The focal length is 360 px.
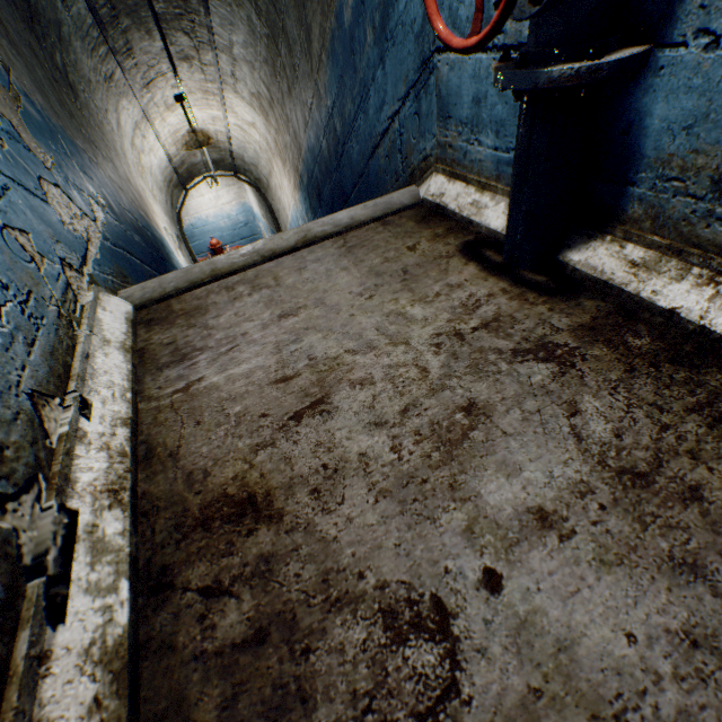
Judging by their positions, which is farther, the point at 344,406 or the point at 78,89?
the point at 78,89

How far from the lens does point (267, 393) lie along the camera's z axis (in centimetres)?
112

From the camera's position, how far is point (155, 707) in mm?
619

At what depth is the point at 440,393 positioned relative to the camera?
1.00m

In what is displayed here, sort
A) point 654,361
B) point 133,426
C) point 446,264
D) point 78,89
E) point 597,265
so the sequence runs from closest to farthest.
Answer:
point 654,361 < point 133,426 < point 597,265 < point 446,264 < point 78,89

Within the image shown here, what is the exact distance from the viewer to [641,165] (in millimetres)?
1029

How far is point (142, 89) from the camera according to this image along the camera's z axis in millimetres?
3643

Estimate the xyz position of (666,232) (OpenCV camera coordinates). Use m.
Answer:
(0.88, -0.37, 1.04)

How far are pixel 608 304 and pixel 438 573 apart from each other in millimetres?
981

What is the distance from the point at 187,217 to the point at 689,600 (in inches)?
417

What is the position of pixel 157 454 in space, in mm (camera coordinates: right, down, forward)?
(-573, 262, 1016)

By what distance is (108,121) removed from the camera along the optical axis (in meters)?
3.39

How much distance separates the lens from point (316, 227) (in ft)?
6.25

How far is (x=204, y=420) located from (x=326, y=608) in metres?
0.64

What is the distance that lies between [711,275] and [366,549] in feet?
3.74

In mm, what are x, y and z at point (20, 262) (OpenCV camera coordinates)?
(-1009, -293, 1071)

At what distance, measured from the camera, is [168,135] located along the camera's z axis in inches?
178

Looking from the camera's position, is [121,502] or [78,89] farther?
[78,89]

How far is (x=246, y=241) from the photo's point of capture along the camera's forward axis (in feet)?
33.0

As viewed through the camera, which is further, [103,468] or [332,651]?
[103,468]

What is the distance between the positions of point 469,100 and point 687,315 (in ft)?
3.80

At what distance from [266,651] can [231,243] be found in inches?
416

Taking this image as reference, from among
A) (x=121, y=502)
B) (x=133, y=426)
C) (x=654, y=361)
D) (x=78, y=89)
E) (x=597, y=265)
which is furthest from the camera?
(x=78, y=89)
